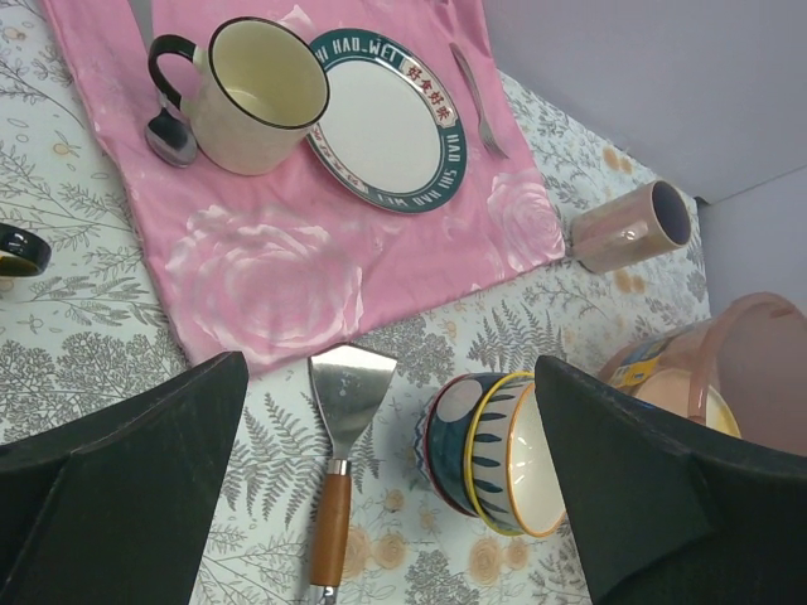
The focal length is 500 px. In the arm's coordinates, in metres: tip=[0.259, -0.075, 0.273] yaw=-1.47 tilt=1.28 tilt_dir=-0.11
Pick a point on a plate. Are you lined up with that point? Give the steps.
Plate: pixel (387, 138)
Going straight down, the gripper lands at: (187, 429)
Offset right in the picture ≈ 0.149 m
Offset up in the picture ≈ 0.298 m
Picture right, in the arm's axes = (cos(yaw), sin(yaw)) = (cos(-1.47), sin(-1.47)) = (0.101, -0.995)
Picture up, in the arm's axes = (-sin(yaw), cos(yaw)) = (0.995, 0.101)
Move = offset right · picture right + offset up · picture up = 0.149 · (0.101, -0.995) + 0.298 · (0.995, 0.101) = (0.312, -0.118) m
New position = tip + move = (0.259, -0.075) + (0.312, -0.118) = (0.571, -0.193) m
Distance to move = √(0.312² + (-0.118)²) = 0.334 m
Lined up (within 0.02 m)? 0.334 ≥ 0.02, so no
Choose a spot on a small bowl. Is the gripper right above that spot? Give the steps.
Small bowl: pixel (511, 478)
Going straight down, the gripper lands at: (187, 429)
Offset right in the picture ≈ 0.178 m
Offset up in the picture ≈ -0.030 m
Picture right, in the arm's axes = (cos(yaw), sin(yaw)) = (cos(-1.47), sin(-1.47)) = (0.101, -0.995)
Picture up, in the arm's axes = (-sin(yaw), cos(yaw)) = (0.995, 0.101)
Move = offset right · picture right + offset up · picture up = 0.178 · (0.101, -0.995) + (-0.030) · (0.995, 0.101) = (-0.012, -0.180) m
New position = tip + move = (0.259, -0.075) + (-0.012, -0.180) = (0.247, -0.255) m
Distance to move = √((-0.012)² + (-0.180)²) = 0.180 m
Lined up (within 0.02 m)? 0.180 ≥ 0.02, so no
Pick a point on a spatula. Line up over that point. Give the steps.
Spatula: pixel (351, 377)
Going straight down, the gripper lands at: (187, 429)
Offset right in the picture ≈ 0.126 m
Offset up in the picture ≈ 0.051 m
Picture right, in the arm's axes = (cos(yaw), sin(yaw)) = (cos(-1.47), sin(-1.47)) = (0.101, -0.995)
Picture up, in the arm's axes = (-sin(yaw), cos(yaw)) = (0.995, 0.101)
Move = offset right · picture right + offset up · picture up = 0.126 · (0.101, -0.995) + 0.051 · (0.995, 0.101) = (0.063, -0.120) m
New position = tip + move = (0.259, -0.075) + (0.063, -0.120) = (0.322, -0.195) m
Distance to move = √(0.063² + (-0.120)²) = 0.136 m
Lined up to begin with (within 0.02 m)? 0.136 ≥ 0.02, so no
